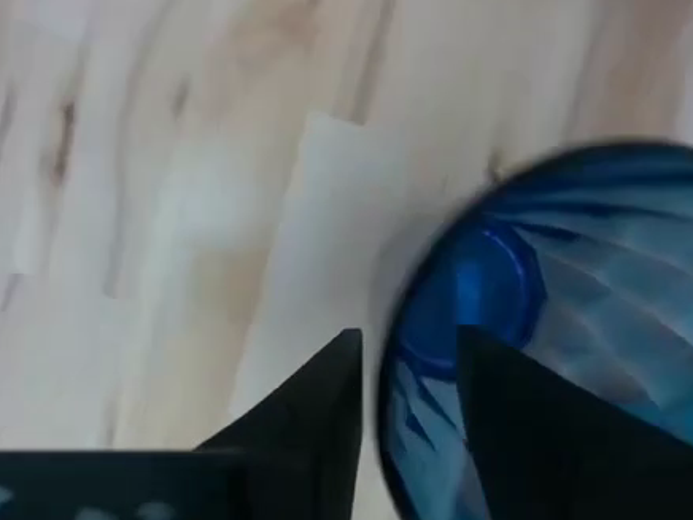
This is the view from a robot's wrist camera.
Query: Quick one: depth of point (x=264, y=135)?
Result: I'd say 19.0 cm.
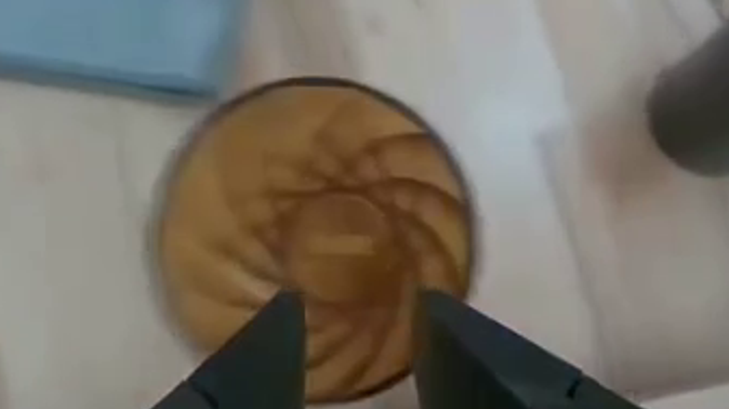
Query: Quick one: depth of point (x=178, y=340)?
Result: I'd say 34.7 cm.
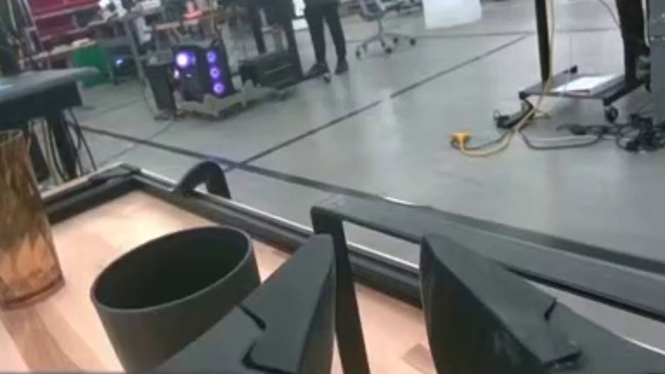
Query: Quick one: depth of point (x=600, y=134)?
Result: I'd say 290.1 cm.
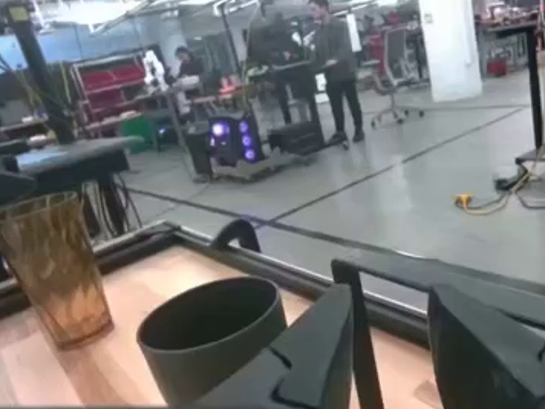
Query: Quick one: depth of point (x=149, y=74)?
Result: I'd say 523.9 cm.
